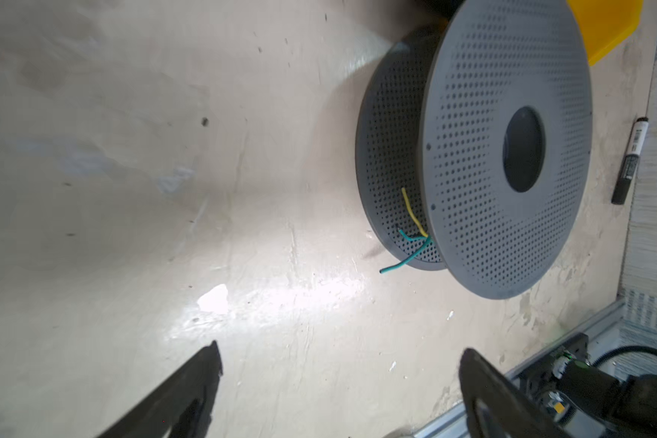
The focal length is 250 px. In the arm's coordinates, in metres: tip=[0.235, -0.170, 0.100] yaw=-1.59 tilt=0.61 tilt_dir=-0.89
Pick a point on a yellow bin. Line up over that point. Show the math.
Yellow bin: pixel (607, 19)
Spot straight below the gripper: (276, 288)
Offset right in the picture ≈ 0.271 m
Offset up in the picture ≈ 0.197 m
Picture right, in the arm's axes = (cos(yaw), sin(yaw)) = (cos(-1.59), sin(-1.59)) = (-0.019, -1.000)
Picture up, in the arm's axes = (-sin(yaw), cos(yaw)) = (1.000, -0.019)
Move = offset right · picture right + offset up · picture up = 0.271 · (-0.019, -1.000) + 0.197 · (1.000, -0.019) = (0.192, -0.275) m
Target = tip + move = (0.235, -0.170) + (0.192, -0.275) = (0.427, -0.445) m
Length of the move = √(0.192² + (-0.275)²) = 0.335 m
Lined up before the move (within 0.02 m)? 0.335 ≥ 0.02, so no
